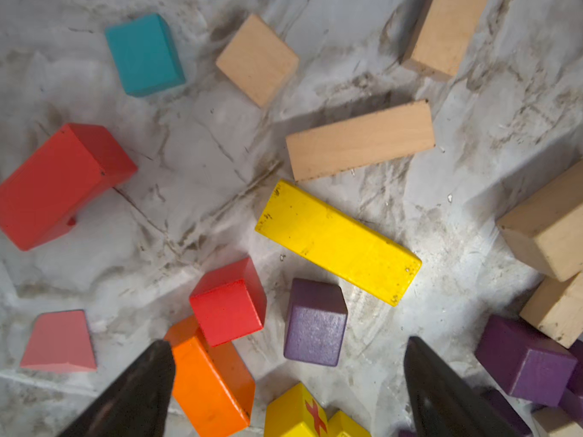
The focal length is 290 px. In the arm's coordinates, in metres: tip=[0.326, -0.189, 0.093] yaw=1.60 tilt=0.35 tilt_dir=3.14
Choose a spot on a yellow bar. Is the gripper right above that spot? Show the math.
Yellow bar: pixel (299, 221)
Spot straight below the gripper: (289, 261)
Gap right in the picture ≈ 0.005 m
Gap up in the picture ≈ 0.026 m
Picture right, in the arm's axes = (cos(yaw), sin(yaw)) = (cos(1.60), sin(1.60)) = (-0.029, 1.000)
Picture up, in the arm's axes = (-sin(yaw), cos(yaw)) = (-1.000, -0.029)
Move = gap right · picture right + gap up · picture up = 0.005 · (-0.029, 1.000) + 0.026 · (-1.000, -0.029) = (-0.026, 0.004) m
New position = tip + move = (0.326, -0.189) + (-0.026, 0.004) = (0.300, -0.185) m
Distance to move = √((-0.026)² + 0.004²) = 0.026 m
Lined up (within 0.02 m)? 0.026 ≥ 0.02, so no
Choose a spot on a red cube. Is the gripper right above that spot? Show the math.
Red cube: pixel (227, 298)
Spot straight below the gripper: (289, 261)
Gap right in the picture ≈ -0.032 m
Gap up in the picture ≈ -0.008 m
Picture right, in the arm's axes = (cos(yaw), sin(yaw)) = (cos(1.60), sin(1.60)) = (-0.029, 1.000)
Picture up, in the arm's axes = (-sin(yaw), cos(yaw)) = (-1.000, -0.029)
Move = gap right · picture right + gap up · picture up = -0.032 · (-0.029, 1.000) + (-0.008) · (-1.000, -0.029) = (0.009, -0.032) m
New position = tip + move = (0.326, -0.189) + (0.009, -0.032) = (0.335, -0.221) m
Distance to move = √(0.009² + (-0.032)²) = 0.033 m
Lined up (within 0.02 m)? 0.033 ≥ 0.02, so no
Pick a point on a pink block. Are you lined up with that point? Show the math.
Pink block: pixel (58, 348)
Spot straight below the gripper: (289, 261)
Gap right in the picture ≈ -0.138 m
Gap up in the picture ≈ -0.048 m
Picture right, in the arm's axes = (cos(yaw), sin(yaw)) = (cos(1.60), sin(1.60)) = (-0.029, 1.000)
Picture up, in the arm's axes = (-sin(yaw), cos(yaw)) = (-1.000, -0.029)
Move = gap right · picture right + gap up · picture up = -0.138 · (-0.029, 1.000) + (-0.048) · (-1.000, -0.029) = (0.052, -0.137) m
New position = tip + move = (0.326, -0.189) + (0.052, -0.137) = (0.378, -0.326) m
Distance to move = √(0.052² + (-0.137)²) = 0.147 m
Lined up (within 0.02 m)? 0.147 ≥ 0.02, so no
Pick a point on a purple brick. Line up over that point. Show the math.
Purple brick: pixel (315, 327)
Spot straight below the gripper: (289, 261)
Gap right in the picture ≈ 0.013 m
Gap up in the picture ≈ -0.023 m
Picture right, in the arm's axes = (cos(yaw), sin(yaw)) = (cos(1.60), sin(1.60)) = (-0.029, 1.000)
Picture up, in the arm's axes = (-sin(yaw), cos(yaw)) = (-1.000, -0.029)
Move = gap right · picture right + gap up · picture up = 0.013 · (-0.029, 1.000) + (-0.023) · (-1.000, -0.029) = (0.023, 0.014) m
New position = tip + move = (0.326, -0.189) + (0.023, 0.014) = (0.349, -0.175) m
Distance to move = √(0.023² + 0.014²) = 0.027 m
Lined up before the move (within 0.02 m)? 0.027 ≥ 0.02, so no
